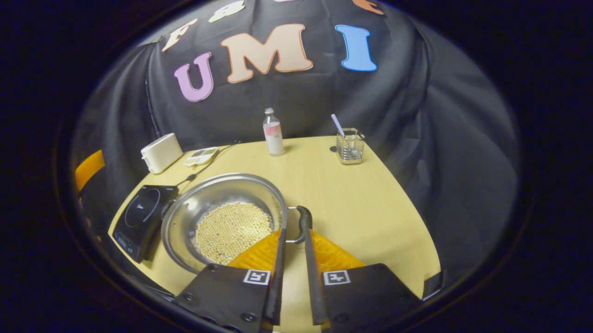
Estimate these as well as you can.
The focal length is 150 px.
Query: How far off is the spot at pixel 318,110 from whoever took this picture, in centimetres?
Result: I'd say 61 cm.
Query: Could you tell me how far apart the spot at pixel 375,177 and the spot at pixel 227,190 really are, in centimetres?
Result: Estimated: 40 cm.
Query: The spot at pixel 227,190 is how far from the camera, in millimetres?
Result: Approximately 339 mm.
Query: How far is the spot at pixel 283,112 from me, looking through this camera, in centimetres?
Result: Looks like 62 cm.
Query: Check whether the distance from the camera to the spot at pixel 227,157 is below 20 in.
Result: Nope.
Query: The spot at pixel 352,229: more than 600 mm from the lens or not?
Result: Nope.
